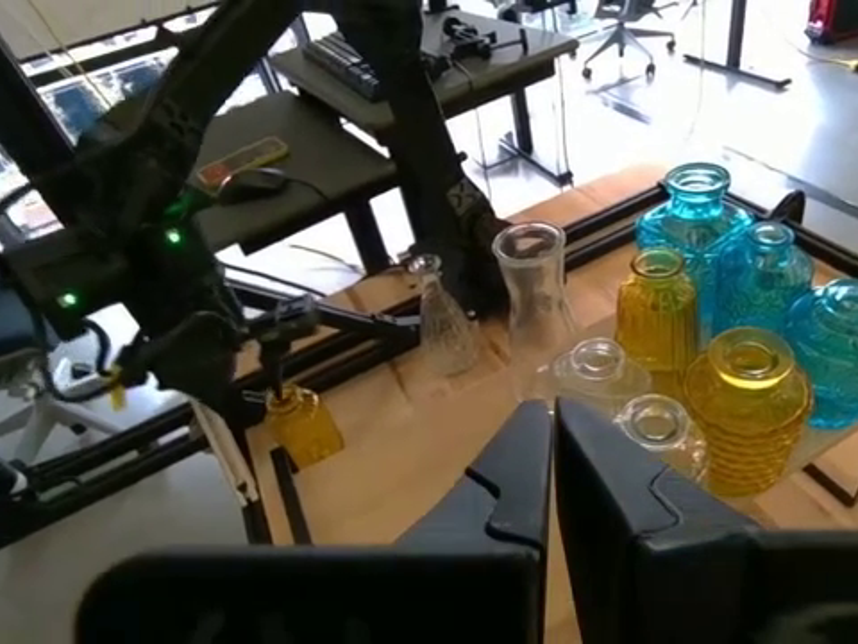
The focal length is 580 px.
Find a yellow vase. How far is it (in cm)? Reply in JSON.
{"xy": [746, 383], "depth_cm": 31.8}
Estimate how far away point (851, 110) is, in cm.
273.2
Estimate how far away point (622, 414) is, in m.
0.325
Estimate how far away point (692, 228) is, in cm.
42.9
